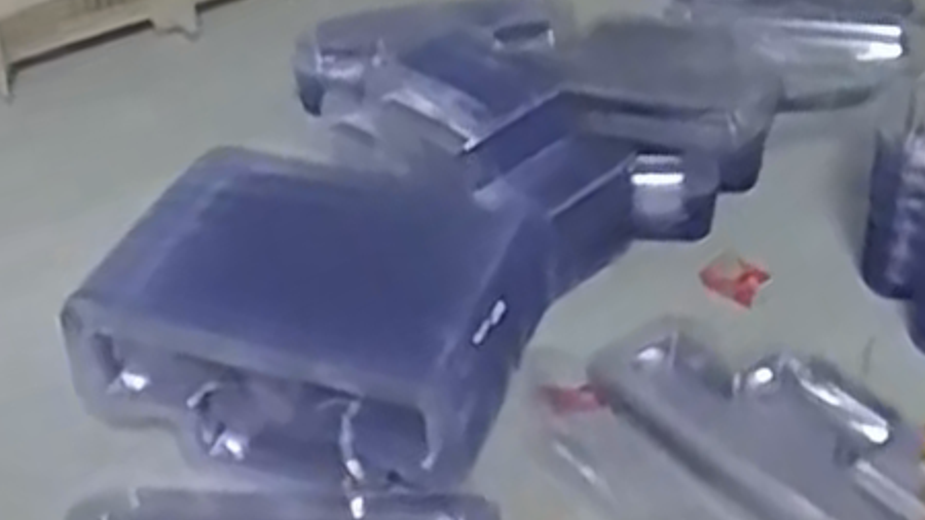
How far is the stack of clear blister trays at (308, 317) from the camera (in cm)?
50.1
